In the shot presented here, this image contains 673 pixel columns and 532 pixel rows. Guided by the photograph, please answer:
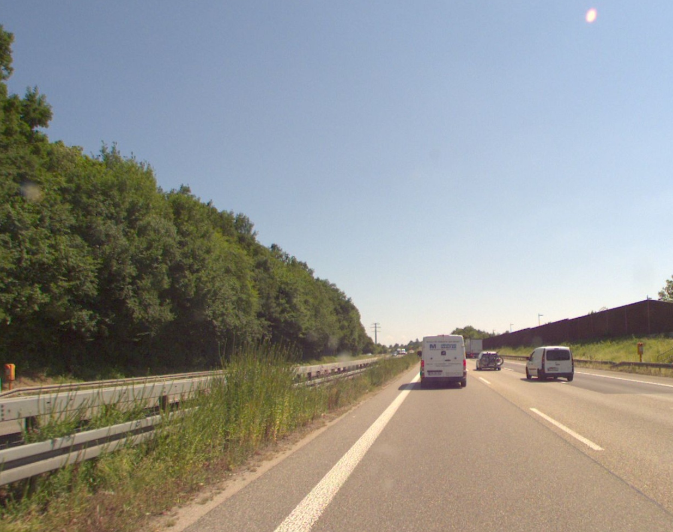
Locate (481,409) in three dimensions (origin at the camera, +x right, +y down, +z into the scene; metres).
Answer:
(3.97, 3.78, 13.47)

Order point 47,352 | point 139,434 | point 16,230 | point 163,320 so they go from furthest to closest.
point 163,320
point 47,352
point 16,230
point 139,434

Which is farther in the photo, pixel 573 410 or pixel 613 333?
pixel 613 333

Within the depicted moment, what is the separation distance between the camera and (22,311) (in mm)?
34621

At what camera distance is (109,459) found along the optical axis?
20.7ft

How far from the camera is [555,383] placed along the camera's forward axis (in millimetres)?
23142

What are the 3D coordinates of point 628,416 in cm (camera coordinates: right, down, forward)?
(675, 336, 1090)

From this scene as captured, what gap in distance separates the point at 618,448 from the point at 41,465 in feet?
24.2

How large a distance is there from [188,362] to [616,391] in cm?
4871

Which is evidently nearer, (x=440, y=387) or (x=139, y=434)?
(x=139, y=434)

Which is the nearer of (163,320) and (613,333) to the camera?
(163,320)

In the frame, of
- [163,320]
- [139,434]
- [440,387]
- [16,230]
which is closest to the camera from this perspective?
[139,434]

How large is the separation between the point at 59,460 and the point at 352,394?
38.5 ft

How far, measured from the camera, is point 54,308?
1454 inches

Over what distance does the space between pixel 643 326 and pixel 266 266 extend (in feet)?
173

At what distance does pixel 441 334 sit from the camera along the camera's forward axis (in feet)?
68.6

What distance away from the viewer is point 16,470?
5221 millimetres

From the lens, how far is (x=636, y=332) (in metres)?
50.9

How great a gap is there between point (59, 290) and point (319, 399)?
90.8ft

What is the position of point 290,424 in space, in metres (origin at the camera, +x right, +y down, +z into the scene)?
(-0.81, 2.92, 9.82)

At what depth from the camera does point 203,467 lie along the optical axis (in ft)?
23.1

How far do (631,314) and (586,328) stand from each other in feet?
53.7

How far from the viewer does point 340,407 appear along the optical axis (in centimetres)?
1479
